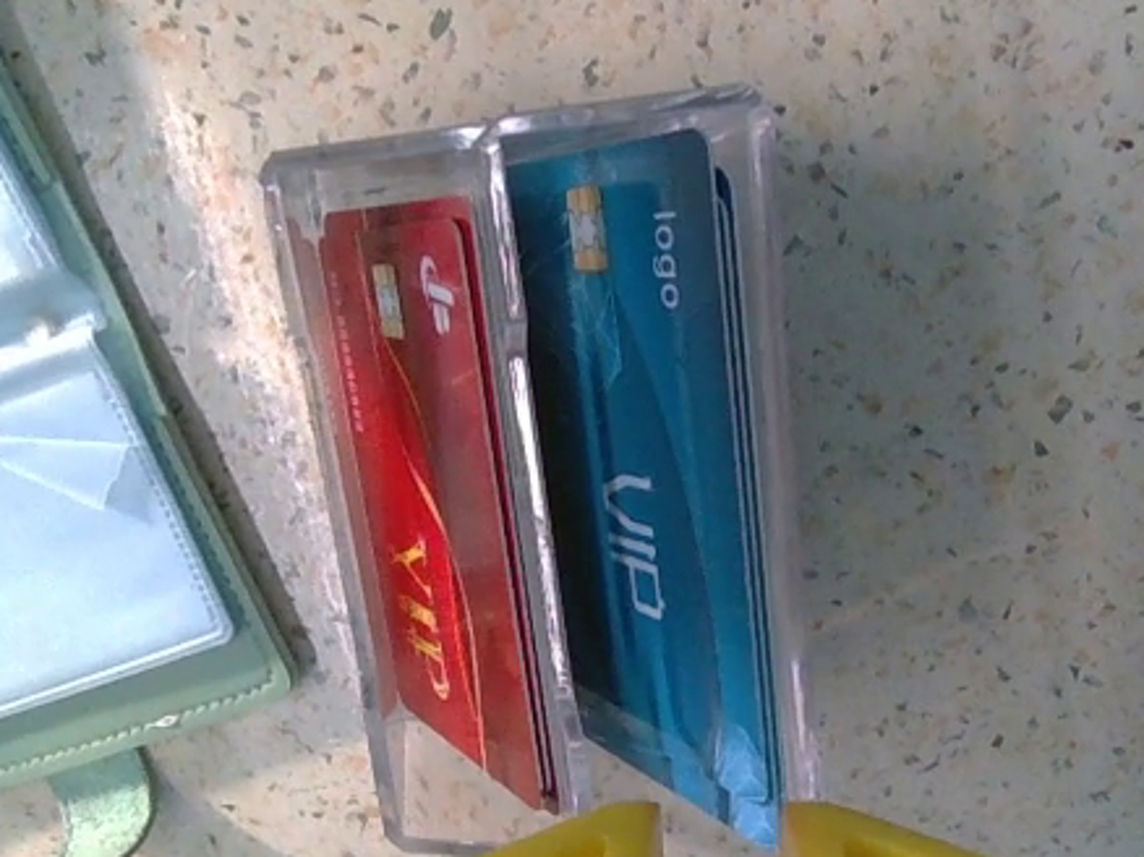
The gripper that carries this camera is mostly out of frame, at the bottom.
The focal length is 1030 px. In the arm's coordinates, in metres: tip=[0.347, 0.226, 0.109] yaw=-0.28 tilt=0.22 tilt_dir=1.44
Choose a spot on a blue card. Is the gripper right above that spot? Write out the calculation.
Blue card: at (651, 489)
Spot straight below the gripper: (729, 679)
Gap right in the picture ~ -0.010 m
Gap up in the picture ~ 0.022 m
Picture right, in the arm's axes = (cos(yaw), sin(yaw)) = (cos(-0.28), sin(-0.28)) = (0.961, -0.276)
Picture up, in the arm's axes = (-sin(yaw), cos(yaw)) = (0.276, 0.961)
Move = gap right * picture right + gap up * picture up = -0.010 * (0.961, -0.276) + 0.022 * (0.276, 0.961) = (-0.004, 0.024) m
New position = tip + move = (0.347, 0.226) + (-0.004, 0.024) = (0.343, 0.250) m
Length of the move = sqrt((-0.004)**2 + 0.024**2) = 0.024 m
Lined up (within 0.02 m)? 0.024 >= 0.02, so no
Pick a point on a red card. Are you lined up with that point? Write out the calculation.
Red card: at (447, 502)
Spot straight below the gripper: (729, 679)
Gap right in the picture ~ -0.042 m
Gap up in the picture ~ 0.017 m
Picture right, in the arm's axes = (cos(yaw), sin(yaw)) = (cos(-0.28), sin(-0.28)) = (0.961, -0.276)
Picture up, in the arm's axes = (-sin(yaw), cos(yaw)) = (0.276, 0.961)
Move = gap right * picture right + gap up * picture up = -0.042 * (0.961, -0.276) + 0.017 * (0.276, 0.961) = (-0.036, 0.028) m
New position = tip + move = (0.347, 0.226) + (-0.036, 0.028) = (0.311, 0.254) m
Length of the move = sqrt((-0.036)**2 + 0.028**2) = 0.046 m
Lined up (within 0.02 m)? 0.046 >= 0.02, so no
